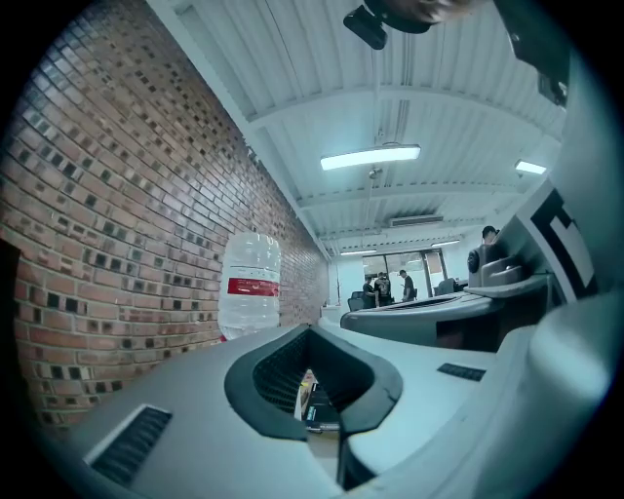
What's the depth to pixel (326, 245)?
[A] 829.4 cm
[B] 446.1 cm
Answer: B
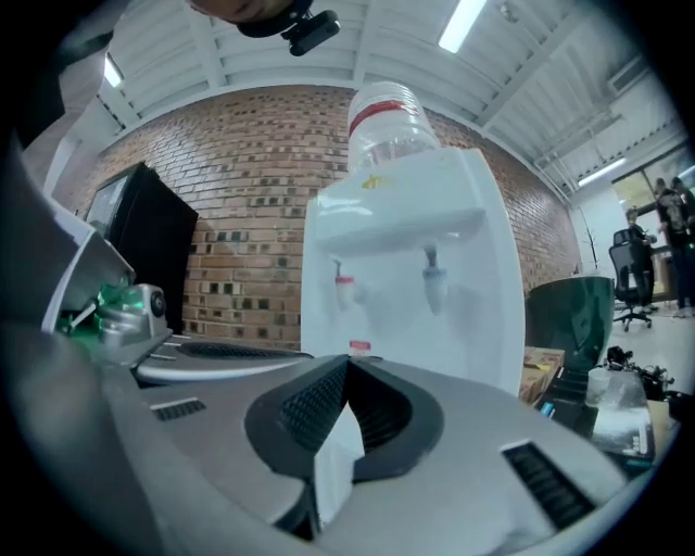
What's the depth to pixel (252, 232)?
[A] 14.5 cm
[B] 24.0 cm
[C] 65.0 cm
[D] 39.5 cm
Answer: C
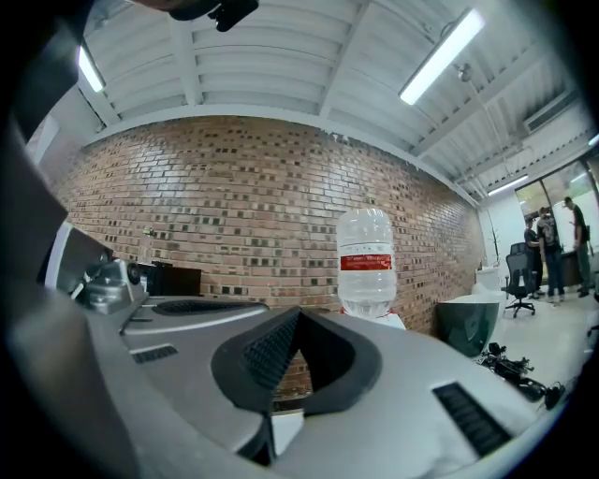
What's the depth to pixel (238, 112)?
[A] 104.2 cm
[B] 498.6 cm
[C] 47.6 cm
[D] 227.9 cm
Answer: A
